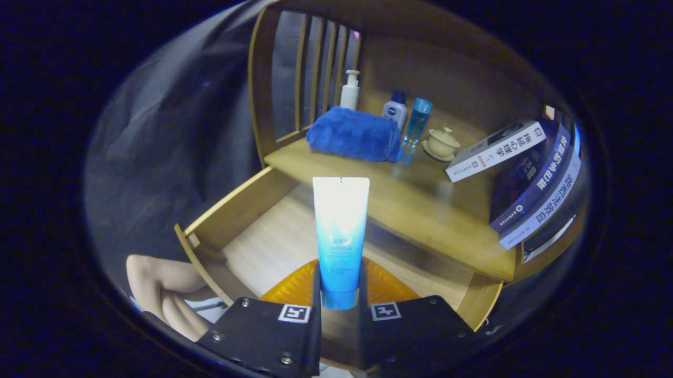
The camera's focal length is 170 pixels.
1. Depth reading at the small white bottle @ (395, 111)?
approx. 14.3 inches
2. closer one? the saucer @ (427, 150) / the pulled-out wooden drawer @ (236, 210)
the pulled-out wooden drawer
3. Please report the distance between the lens and the wooden countertop @ (421, 210).
approx. 9.4 inches
4. Tell me how far into the scene the folded blue towel @ (353, 134) sits, measured from the camera.
approx. 10.6 inches
5. I want the one farther from the camera, the spot at (348, 237) or the white pump bottle @ (350, 90).
the white pump bottle @ (350, 90)
6. How far away does the spot at (354, 276) sit from the point where this was shot?
approx. 4.6 inches
